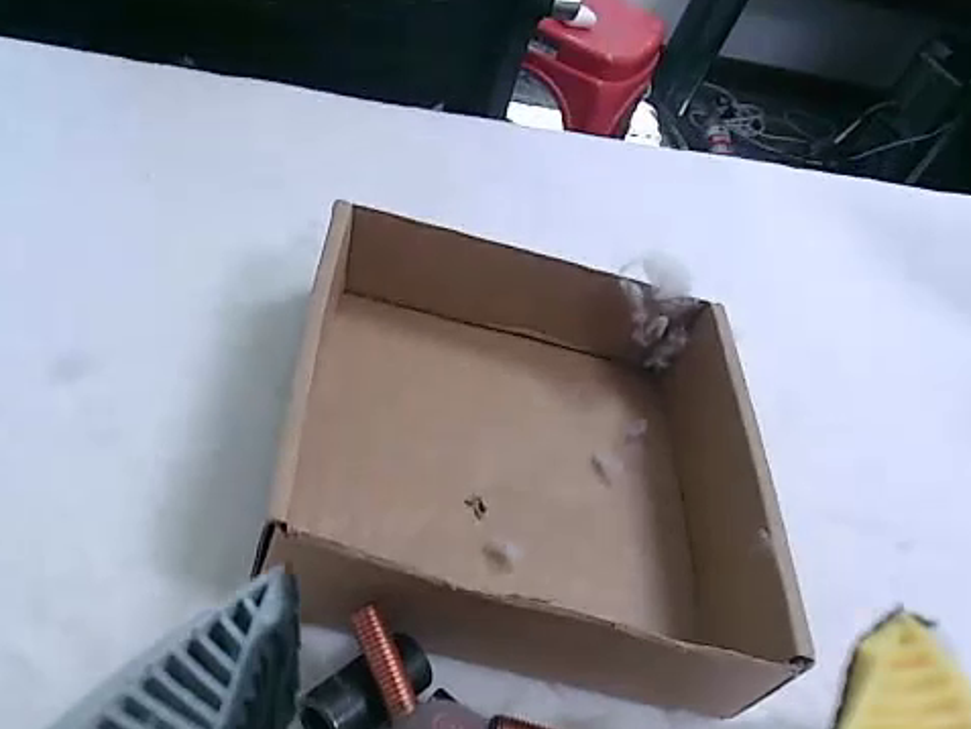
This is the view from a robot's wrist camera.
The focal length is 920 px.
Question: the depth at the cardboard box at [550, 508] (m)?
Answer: 0.332 metres

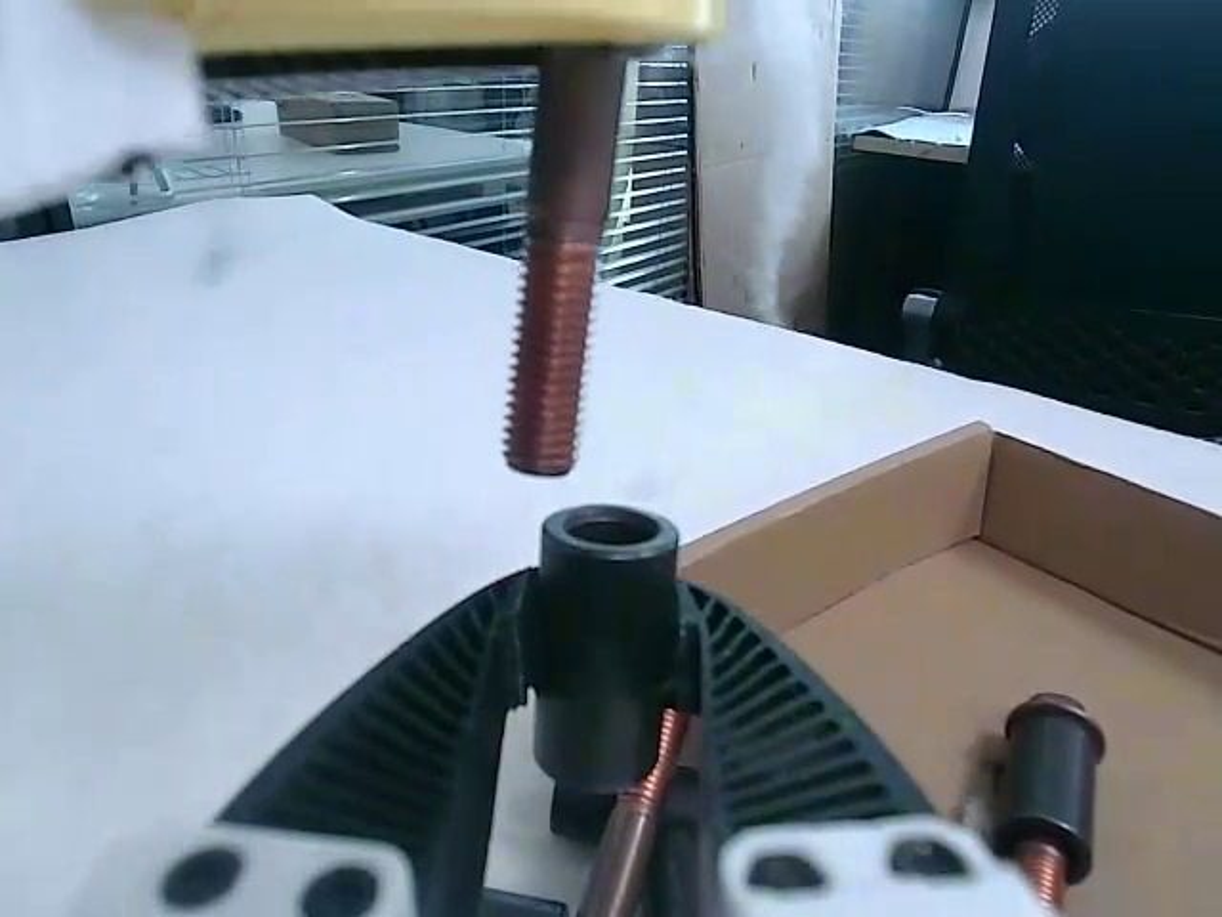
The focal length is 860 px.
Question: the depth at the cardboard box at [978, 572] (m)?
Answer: 0.271 metres

